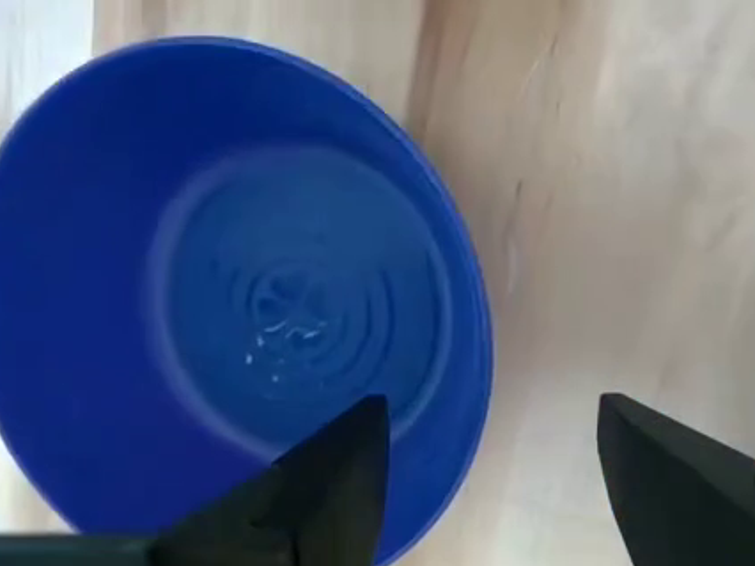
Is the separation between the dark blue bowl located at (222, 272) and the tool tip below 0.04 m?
No.
